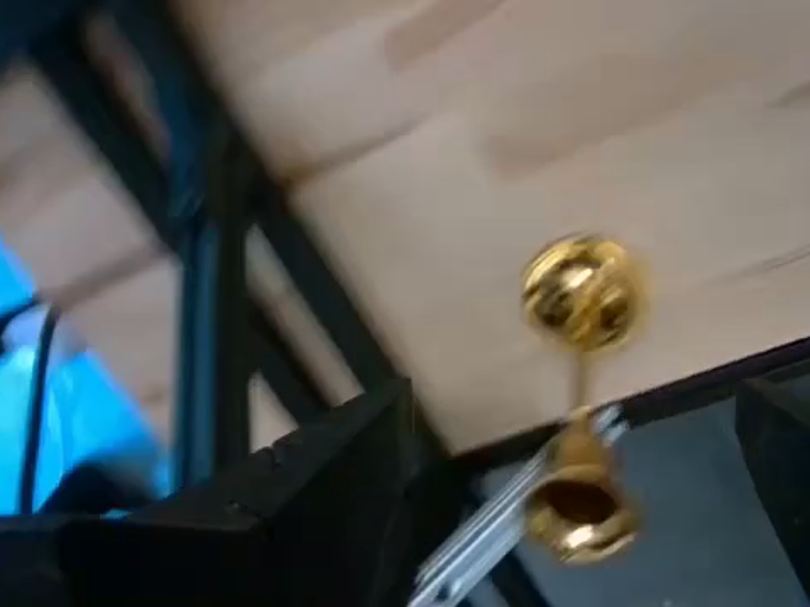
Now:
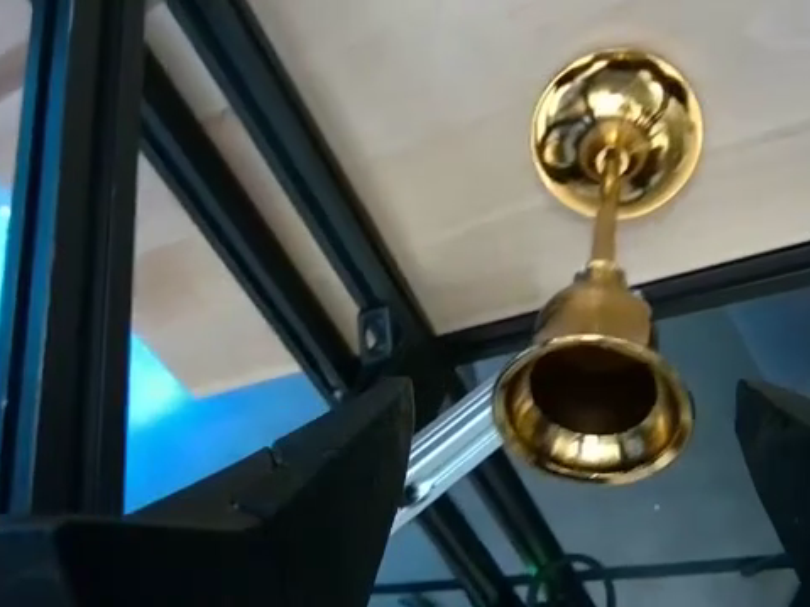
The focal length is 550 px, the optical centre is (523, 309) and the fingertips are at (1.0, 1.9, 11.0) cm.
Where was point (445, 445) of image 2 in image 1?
[470, 549]
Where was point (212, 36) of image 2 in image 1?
[283, 249]
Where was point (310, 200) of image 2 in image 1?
[352, 362]
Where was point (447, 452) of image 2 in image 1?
[471, 555]
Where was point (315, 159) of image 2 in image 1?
[358, 329]
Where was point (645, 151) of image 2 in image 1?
[609, 304]
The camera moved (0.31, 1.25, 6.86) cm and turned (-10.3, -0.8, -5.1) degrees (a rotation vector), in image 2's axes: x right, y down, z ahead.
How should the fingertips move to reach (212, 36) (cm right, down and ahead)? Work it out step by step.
Same point in image 1: (283, 249)
Lens distortion: small
Corrected for the turn = (283, 249) rotated by (10.3, 0.8, 5.1) degrees = (294, 125)
Disparity in y = 125 - 36 = 89 px
Pixels from centre = 125 - 309 = -184 px
Depth = (focal length * move down - pixels from centre * move ahead) / disparity = (550 * 1.25 - (-184) * 6.86) / 89 = (687.5 - (-1262.24)) / 89 = 1949.74 / 89 = 21.9 cm
Right of the camera ~ -12.6 cm
Down from the camera ~ -11.0 cm
Offset = (right, down, depth) - fingertips = (-12.6, -11.0, 21.9) - (1.0, 1.9, 11.0) = (-13.6, -12.9, 10.9) cm
Between the fingers? no
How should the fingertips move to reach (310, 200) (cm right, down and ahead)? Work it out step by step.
Same point in image 1: (352, 362)
Lens distortion: small
Corrected for the turn = (352, 362) rotated by (10.3, 0.8, 5.1) degrees = (361, 248)
Disparity in x = 361 - 310 = 51 px
Pixels from centre = 361 - 523 = -162 px
Depth = (focal length * move right - pixels from centre * move ahead) / disparity = (550 * 0.31 - (-162) * 6.86) / 51 = (170.5 - (-1111.32)) / 51 = 1281.82 / 51 = 25.1 cm
Right of the camera = (x - centre x) * depth / focal length = (310 - 523) * 25.1 / 550 = -9.7 cm
Down from the camera = (y - centre y) * depth / focal length = (200 - 309) * 25.1 / 550 = -5.0 cm
Offset = (right, down, depth) - fingertips = (-9.7, -5.0, 25.1) - (1.0, 1.9, 11.0) = (-10.7, -6.9, 14.1) cm
Between the fingers? no
